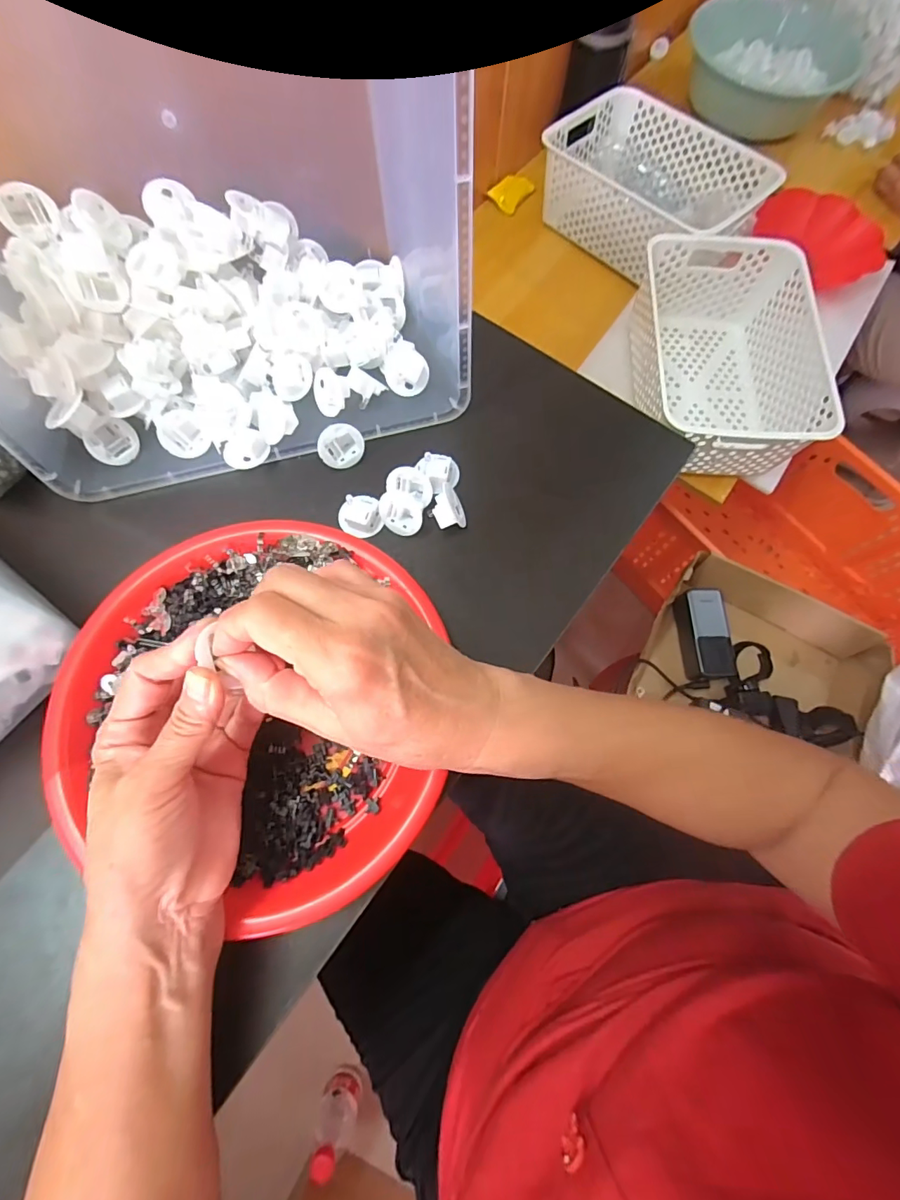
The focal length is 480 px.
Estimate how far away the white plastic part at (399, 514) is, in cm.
33.5
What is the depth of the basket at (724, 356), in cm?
64.2
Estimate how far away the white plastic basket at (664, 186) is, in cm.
74.9
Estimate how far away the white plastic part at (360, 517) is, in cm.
33.8
